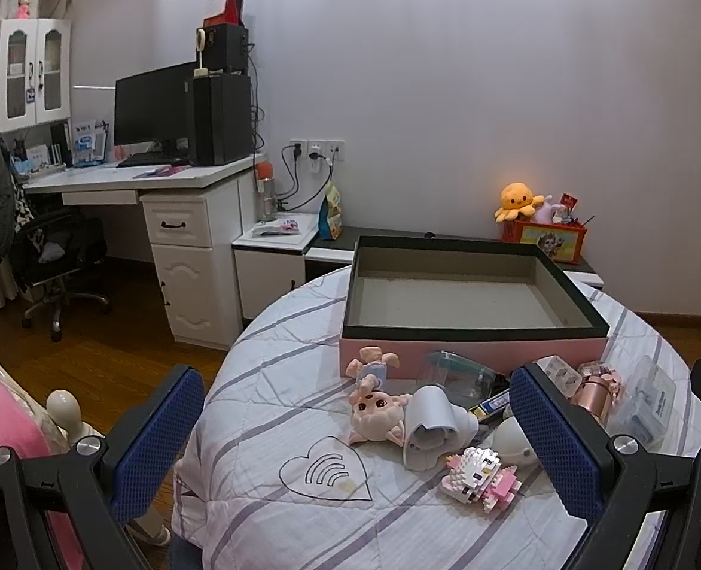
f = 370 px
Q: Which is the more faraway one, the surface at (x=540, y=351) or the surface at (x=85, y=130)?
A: the surface at (x=85, y=130)
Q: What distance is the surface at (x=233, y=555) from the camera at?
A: around 0.20 m
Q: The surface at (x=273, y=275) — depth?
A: around 1.42 m
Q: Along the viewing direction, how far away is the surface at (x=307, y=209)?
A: around 1.66 m
